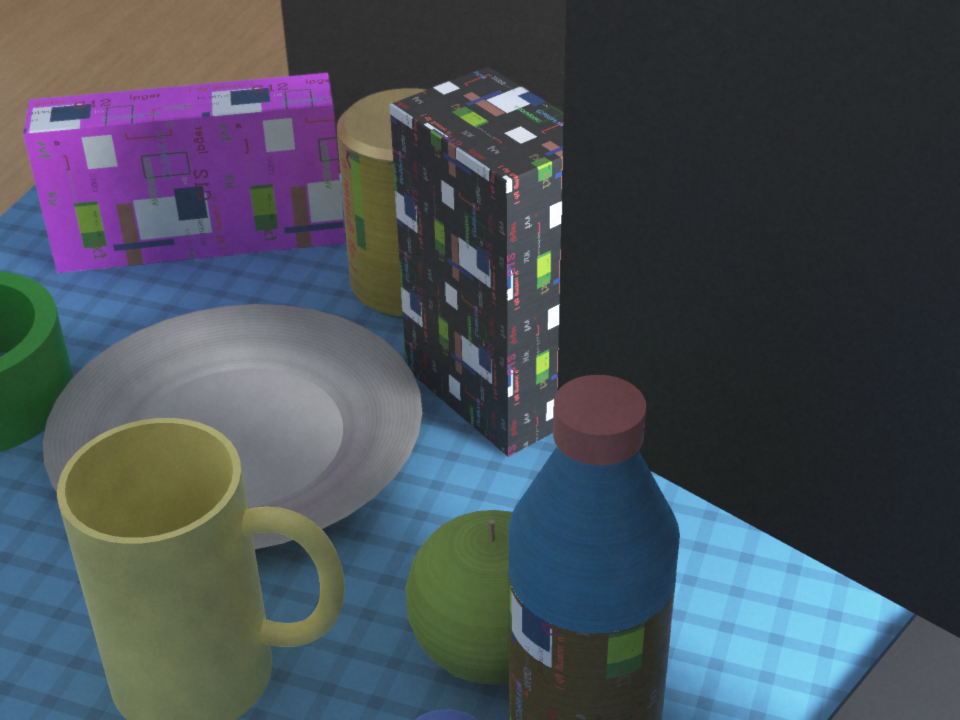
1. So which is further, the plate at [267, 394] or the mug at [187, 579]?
The plate
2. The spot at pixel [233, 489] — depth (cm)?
Roughly 55.6 centimetres
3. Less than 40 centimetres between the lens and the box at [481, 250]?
No
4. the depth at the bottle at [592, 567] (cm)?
Roughly 48.4 centimetres
